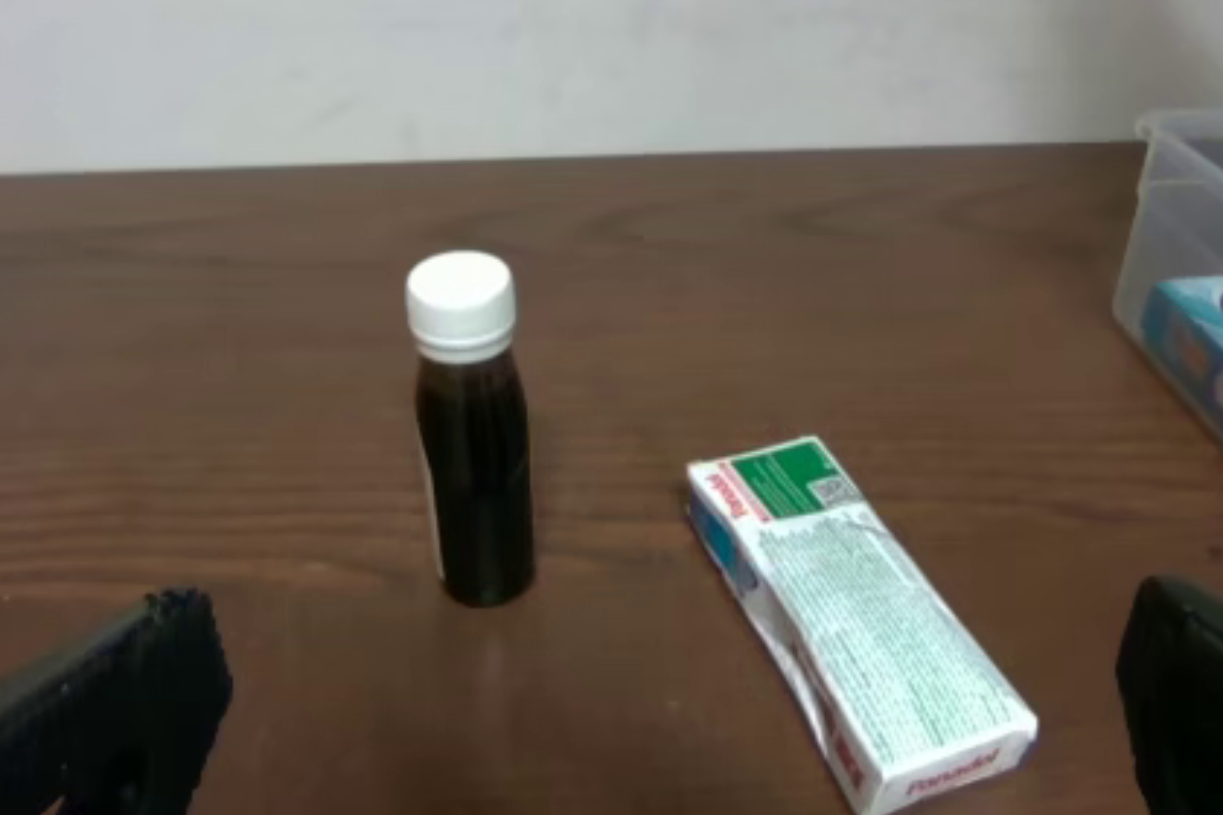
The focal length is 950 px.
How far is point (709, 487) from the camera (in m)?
0.311
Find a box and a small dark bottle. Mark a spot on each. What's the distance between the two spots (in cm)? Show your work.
Box: pixel (918, 717), depth ≈ 24.2 cm
Small dark bottle: pixel (458, 289), depth ≈ 25.8 cm
Difference in the image plane ≈ 16.4 cm
Depth difference = 25.8 - 24.2 = 1.6 cm
Straight-line distance = √(difference in the image plane² + depth difference²) = √(16.4² + 1.6²) = 16.5 cm
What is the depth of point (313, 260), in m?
0.499
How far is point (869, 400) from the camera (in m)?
0.402
